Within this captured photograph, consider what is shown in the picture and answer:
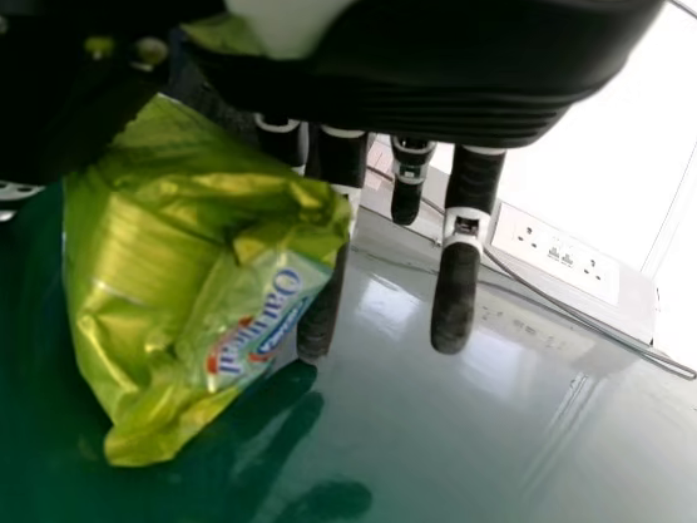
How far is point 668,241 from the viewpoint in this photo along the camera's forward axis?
70.1 centimetres

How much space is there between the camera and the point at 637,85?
25.67 inches

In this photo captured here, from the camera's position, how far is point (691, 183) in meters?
0.668

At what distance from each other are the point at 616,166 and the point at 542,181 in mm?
140

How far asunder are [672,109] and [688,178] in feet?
0.422

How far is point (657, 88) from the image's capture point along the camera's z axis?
0.646 metres

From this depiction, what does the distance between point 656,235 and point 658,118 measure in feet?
0.688

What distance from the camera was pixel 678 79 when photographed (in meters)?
0.634

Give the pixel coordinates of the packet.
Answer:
(197, 276)

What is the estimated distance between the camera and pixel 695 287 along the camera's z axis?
700mm

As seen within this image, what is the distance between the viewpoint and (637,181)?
0.689m

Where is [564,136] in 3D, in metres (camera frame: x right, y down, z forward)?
(0.362, -0.206, 0.694)

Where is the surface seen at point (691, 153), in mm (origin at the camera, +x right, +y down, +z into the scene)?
(614, -183, 658)

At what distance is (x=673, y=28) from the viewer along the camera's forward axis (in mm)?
612
